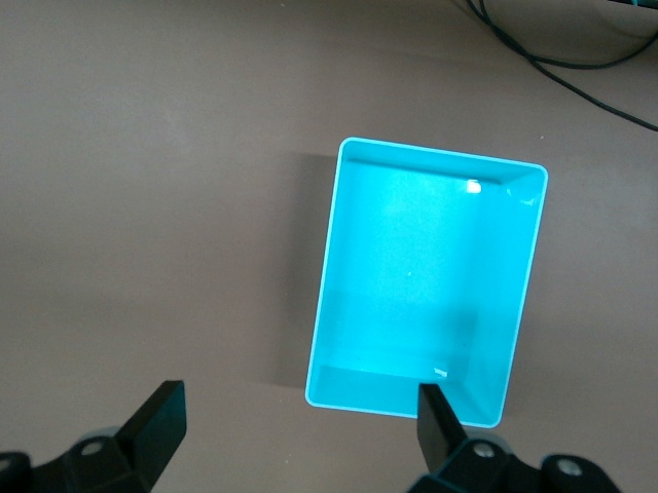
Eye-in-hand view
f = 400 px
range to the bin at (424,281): 0.564 m
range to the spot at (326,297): 0.564 m
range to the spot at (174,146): 0.545 m
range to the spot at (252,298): 0.566 m
